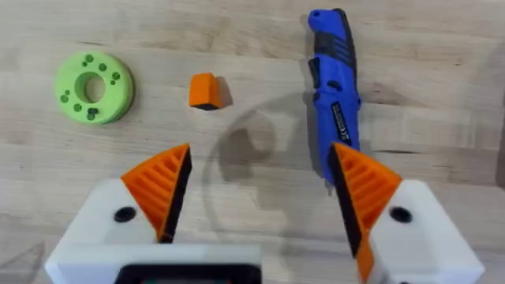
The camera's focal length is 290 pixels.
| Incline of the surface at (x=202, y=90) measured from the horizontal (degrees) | 42 |
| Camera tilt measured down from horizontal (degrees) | 86 |
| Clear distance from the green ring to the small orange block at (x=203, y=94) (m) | 0.092 |
